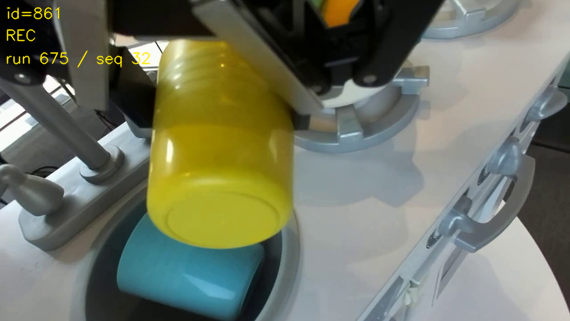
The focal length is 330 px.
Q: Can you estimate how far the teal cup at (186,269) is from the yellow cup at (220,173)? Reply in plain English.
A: It's about 0.127 m.
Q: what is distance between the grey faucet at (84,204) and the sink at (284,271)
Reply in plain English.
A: I get 0.174 m.
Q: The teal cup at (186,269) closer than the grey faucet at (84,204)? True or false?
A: true
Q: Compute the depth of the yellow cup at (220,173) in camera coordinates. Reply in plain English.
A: Its depth is about 0.110 m.
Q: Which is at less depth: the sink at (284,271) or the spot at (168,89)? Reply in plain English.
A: The spot at (168,89) is in front.
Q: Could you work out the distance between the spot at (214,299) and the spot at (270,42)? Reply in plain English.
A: Around 0.170 m, point to point.
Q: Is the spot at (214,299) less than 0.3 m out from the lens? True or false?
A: true
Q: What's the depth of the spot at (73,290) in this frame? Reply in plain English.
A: 0.226 m, roughly.
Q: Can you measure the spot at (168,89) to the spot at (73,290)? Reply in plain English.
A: approx 0.179 m
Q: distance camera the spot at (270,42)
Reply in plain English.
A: About 0.085 m from the camera.
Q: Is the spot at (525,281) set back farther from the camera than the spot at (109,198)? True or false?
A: true
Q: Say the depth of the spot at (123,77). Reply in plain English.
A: I'd estimate 0.134 m.
